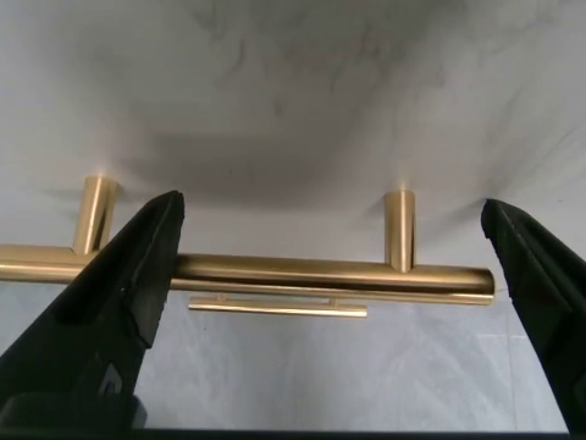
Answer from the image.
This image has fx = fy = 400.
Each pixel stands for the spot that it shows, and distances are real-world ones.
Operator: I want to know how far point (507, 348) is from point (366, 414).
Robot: Around 0.190 metres.
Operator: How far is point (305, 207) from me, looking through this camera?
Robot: Around 0.157 metres.
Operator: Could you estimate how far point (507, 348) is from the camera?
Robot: Around 0.479 metres.
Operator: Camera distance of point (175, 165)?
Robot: Around 0.135 metres.
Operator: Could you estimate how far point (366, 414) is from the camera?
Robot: Around 0.473 metres.
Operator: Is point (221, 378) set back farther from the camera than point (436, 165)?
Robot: Yep.
